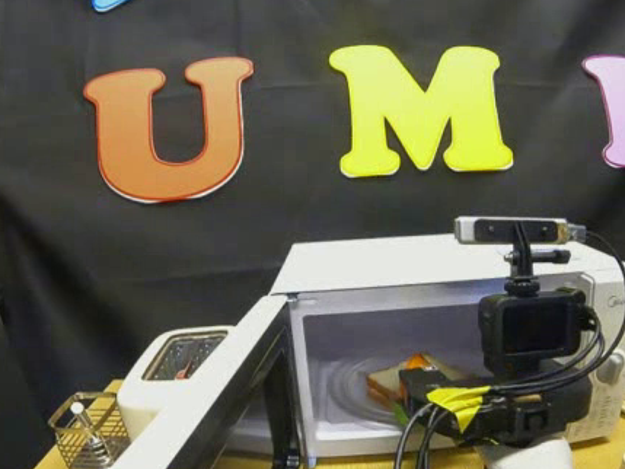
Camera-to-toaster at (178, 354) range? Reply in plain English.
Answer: The toaster at (178, 354) lies at roughly 47.9 cm from the camera.
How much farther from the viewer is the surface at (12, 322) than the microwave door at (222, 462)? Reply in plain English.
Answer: Relative to the microwave door at (222, 462), the surface at (12, 322) is further back by 50.3 cm.
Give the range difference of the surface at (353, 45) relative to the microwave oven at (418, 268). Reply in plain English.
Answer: The extra depth of the surface at (353, 45) over the microwave oven at (418, 268) is 30.8 cm.
